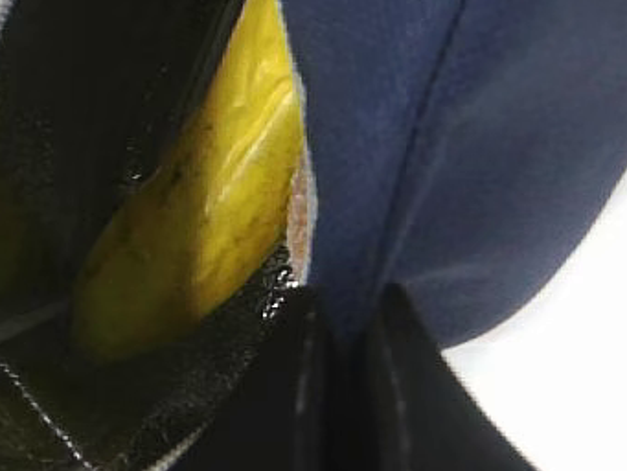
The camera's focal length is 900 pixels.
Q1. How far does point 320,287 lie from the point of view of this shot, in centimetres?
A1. 11.5 centimetres.

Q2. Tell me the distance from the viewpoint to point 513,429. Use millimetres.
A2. 313 millimetres.

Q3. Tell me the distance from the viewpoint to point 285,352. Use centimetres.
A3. 9.9 centimetres.

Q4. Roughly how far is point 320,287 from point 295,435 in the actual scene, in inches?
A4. 1.3 inches.

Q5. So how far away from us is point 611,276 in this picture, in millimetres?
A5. 294 millimetres.

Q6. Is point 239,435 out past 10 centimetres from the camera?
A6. No.

